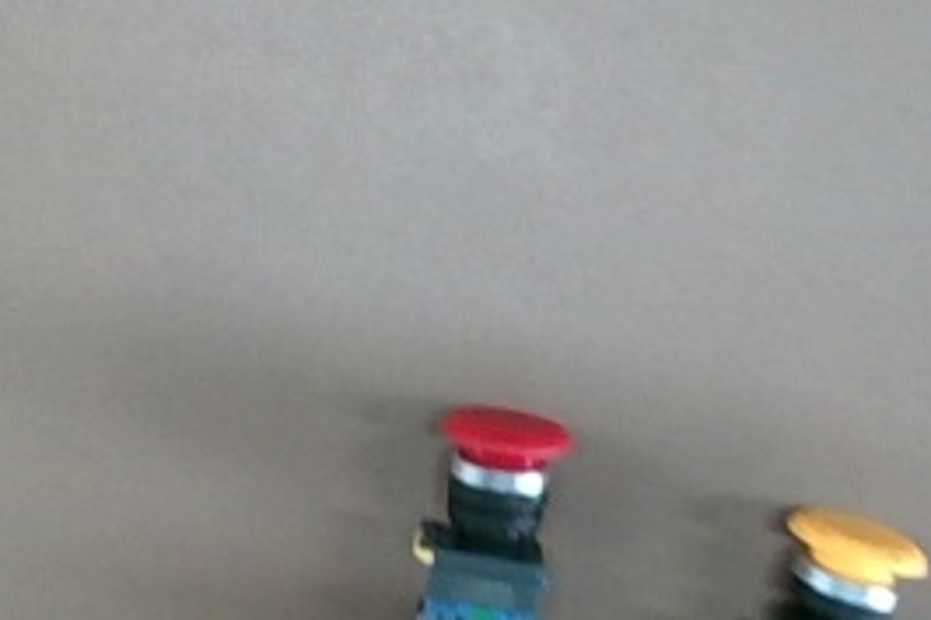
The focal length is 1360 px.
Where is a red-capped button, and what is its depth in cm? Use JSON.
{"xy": [495, 439], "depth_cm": 38.3}
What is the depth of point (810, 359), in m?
0.405
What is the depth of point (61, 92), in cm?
41.4
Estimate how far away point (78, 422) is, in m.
0.421
